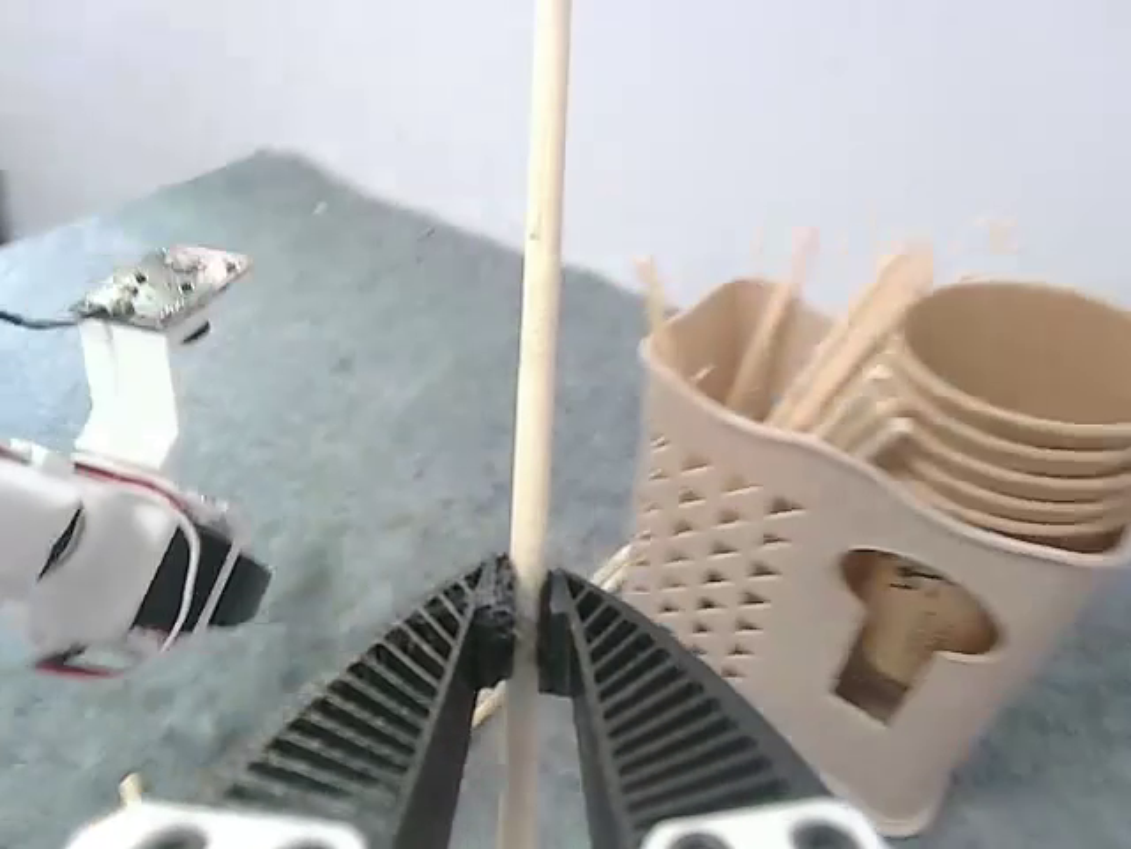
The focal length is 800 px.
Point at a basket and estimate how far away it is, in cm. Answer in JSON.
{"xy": [760, 520], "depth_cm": 25.5}
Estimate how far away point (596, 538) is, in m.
0.387
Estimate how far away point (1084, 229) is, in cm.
41.4
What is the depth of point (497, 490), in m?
0.412
